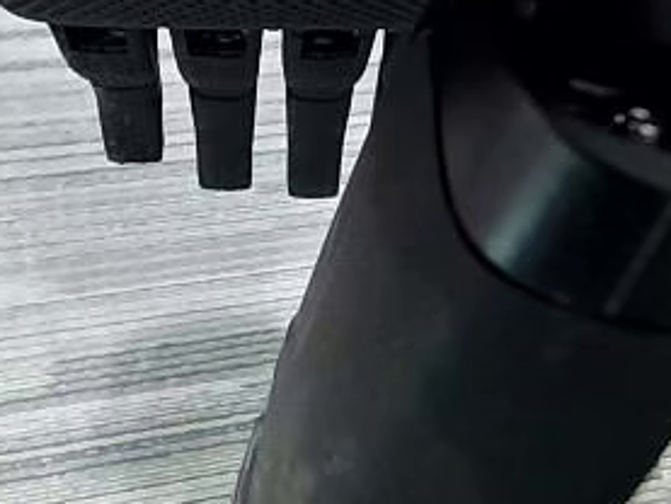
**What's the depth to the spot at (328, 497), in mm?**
roughly 77 millimetres

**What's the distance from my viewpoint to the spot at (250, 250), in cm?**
roughly 56.7 centimetres

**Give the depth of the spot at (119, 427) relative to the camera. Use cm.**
roughly 52.1 centimetres

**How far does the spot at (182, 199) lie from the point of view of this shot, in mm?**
roughly 568 millimetres

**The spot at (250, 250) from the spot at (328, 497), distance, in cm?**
roughly 49.5 centimetres

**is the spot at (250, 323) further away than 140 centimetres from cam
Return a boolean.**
false

